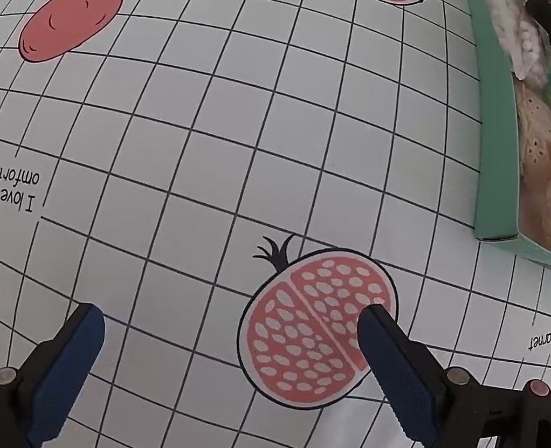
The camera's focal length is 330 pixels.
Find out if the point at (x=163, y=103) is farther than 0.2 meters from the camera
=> No
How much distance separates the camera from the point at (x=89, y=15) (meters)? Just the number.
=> 0.142
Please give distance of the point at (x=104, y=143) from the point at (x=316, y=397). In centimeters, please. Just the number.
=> 14.6
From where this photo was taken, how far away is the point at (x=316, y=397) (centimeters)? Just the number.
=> 12.6
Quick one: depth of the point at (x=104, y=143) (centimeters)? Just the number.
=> 13.4
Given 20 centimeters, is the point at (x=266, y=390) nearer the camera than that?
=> Yes
